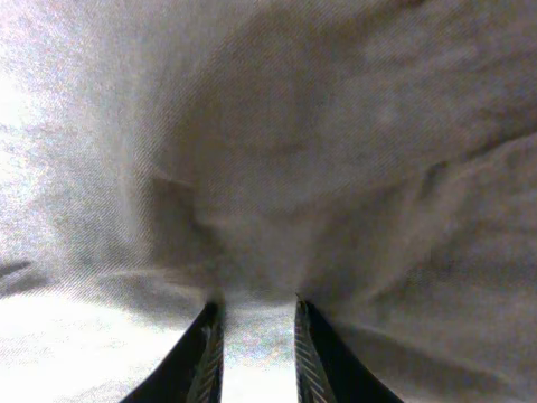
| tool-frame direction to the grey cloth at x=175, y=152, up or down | up |
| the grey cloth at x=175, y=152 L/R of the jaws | left |
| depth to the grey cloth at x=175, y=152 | 83 millimetres |
